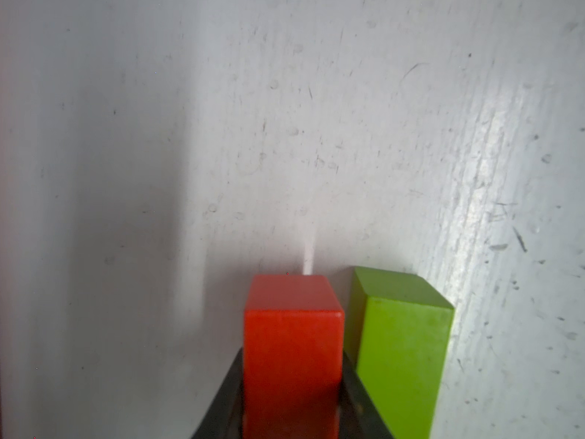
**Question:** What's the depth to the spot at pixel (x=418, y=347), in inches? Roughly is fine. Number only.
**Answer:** 3

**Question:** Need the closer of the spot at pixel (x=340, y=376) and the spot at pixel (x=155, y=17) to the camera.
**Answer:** spot at pixel (x=340, y=376)

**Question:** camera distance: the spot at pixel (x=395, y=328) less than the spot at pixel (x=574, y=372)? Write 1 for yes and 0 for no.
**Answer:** 1

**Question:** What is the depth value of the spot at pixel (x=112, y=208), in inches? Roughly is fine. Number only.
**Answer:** 5

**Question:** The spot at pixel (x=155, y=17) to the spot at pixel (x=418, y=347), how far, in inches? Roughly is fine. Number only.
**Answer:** 6

